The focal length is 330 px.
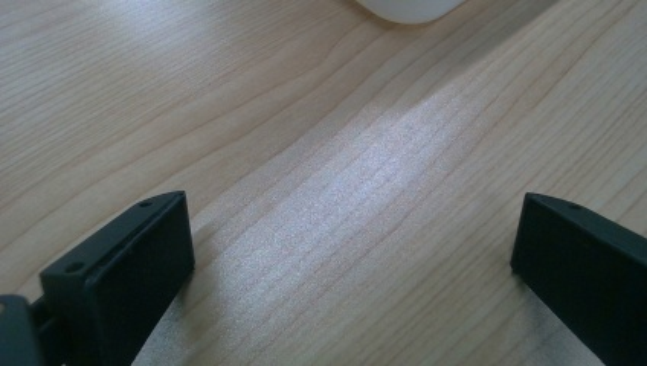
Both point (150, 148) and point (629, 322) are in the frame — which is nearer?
point (629, 322)

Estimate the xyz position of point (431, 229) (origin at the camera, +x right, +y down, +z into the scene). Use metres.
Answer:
(0.033, 0.014, 0.102)

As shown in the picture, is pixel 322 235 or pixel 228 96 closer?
pixel 322 235

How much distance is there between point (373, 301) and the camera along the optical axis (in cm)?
9.3

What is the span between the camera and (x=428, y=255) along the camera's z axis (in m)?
0.099

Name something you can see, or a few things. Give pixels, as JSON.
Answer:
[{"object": "bin", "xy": [408, 11]}]

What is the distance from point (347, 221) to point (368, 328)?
0.031 metres

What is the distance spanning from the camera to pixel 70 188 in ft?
0.358

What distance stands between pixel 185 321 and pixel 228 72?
0.090 meters

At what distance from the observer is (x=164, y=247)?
0.238 ft

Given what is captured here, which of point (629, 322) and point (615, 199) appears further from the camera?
point (615, 199)

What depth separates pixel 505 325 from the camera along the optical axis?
0.090m

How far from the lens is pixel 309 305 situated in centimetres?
9.3

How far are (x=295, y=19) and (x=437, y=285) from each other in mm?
120

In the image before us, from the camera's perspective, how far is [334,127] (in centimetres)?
11.9

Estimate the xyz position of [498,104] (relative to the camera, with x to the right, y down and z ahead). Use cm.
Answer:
(6.5, -2.9, 12.3)

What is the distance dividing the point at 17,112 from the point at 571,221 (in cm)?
17.6

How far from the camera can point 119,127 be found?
119 mm
